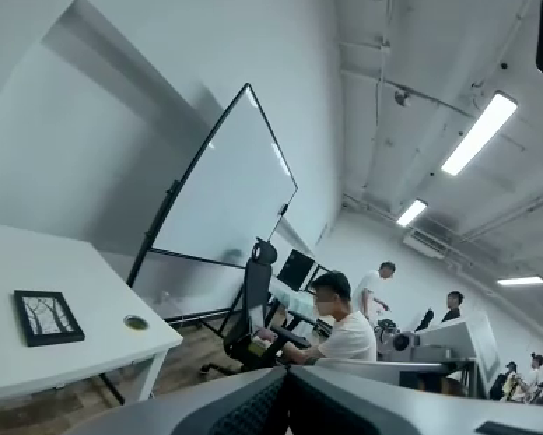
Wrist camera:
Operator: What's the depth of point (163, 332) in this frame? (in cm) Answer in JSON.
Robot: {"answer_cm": 46.5}
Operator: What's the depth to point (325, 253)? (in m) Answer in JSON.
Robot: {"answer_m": 4.995}
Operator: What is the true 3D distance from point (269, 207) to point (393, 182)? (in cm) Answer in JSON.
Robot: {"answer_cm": 295.6}
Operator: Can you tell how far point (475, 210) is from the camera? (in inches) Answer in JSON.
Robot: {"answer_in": 106.0}
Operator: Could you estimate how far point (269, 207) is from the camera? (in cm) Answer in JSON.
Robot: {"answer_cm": 172.9}
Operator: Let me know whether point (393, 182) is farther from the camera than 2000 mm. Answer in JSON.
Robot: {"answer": true}
